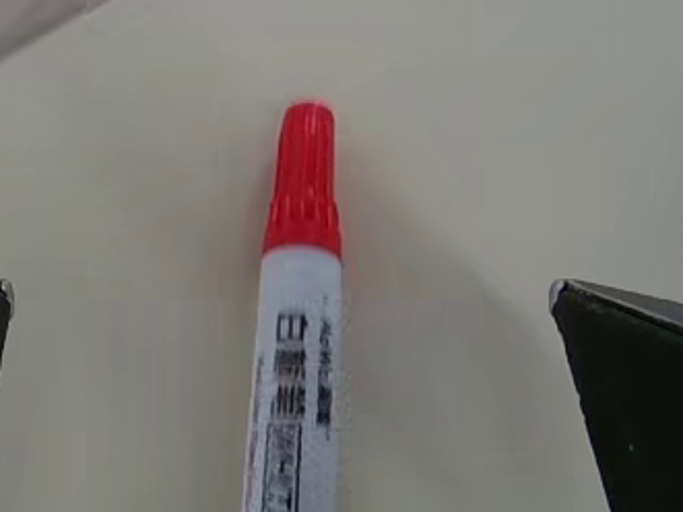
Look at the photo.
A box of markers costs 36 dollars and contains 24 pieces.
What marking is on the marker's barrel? Dark printed characters
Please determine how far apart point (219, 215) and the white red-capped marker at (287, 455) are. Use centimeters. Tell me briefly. About 4.8 cm apart.
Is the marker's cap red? Yes, it's red.
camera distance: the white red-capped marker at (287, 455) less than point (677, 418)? No.
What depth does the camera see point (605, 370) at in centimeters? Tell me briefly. Looks like 9.6 cm.
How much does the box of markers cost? The box of markers costs 36 dollars.
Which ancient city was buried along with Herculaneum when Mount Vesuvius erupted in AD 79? Pompeii
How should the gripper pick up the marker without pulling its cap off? Grip it around the barrel rather than by the cap.
